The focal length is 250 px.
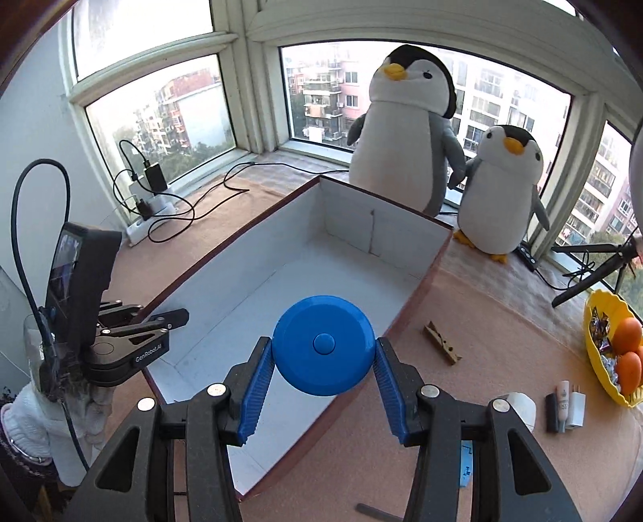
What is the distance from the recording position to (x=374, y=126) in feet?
1.08

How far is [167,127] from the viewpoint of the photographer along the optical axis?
0.43 metres

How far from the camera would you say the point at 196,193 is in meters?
0.52

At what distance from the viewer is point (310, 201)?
1.061ft

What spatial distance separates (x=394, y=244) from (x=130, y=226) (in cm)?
53.4

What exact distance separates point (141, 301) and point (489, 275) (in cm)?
55.3

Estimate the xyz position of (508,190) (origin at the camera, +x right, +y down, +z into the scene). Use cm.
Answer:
(26.0, -12.5, 25.9)

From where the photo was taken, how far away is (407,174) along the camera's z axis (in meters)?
0.34

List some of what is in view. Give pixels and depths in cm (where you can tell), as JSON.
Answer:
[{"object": "white roll", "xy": [521, 406]}, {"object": "round blue disc-shaped case", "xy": [324, 345], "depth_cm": 10.8}, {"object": "yellow bowl", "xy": [595, 361]}, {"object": "large open box", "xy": [430, 257]}, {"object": "charger", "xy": [577, 406]}, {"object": "wooden clothespin", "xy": [442, 341], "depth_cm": 25.3}]

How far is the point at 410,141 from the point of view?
0.31 meters

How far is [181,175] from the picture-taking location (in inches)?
21.15

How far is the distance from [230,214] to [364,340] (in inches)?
16.50

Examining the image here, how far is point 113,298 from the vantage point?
331mm

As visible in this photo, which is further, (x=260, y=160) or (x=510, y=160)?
(x=260, y=160)

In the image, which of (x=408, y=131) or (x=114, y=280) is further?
(x=114, y=280)

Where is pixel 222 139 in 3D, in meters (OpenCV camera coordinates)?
(-0.278, -0.390, 0.573)

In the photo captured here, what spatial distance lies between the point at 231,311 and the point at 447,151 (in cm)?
38.5
